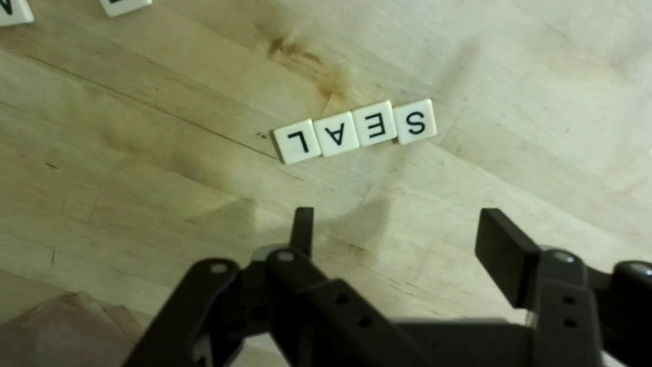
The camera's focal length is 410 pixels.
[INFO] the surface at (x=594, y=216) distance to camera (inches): 9.1
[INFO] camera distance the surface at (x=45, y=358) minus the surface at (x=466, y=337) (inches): 5.9
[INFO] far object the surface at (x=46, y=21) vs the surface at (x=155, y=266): surface at (x=155, y=266)
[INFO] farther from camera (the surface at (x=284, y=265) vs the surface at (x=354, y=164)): surface at (x=354, y=164)
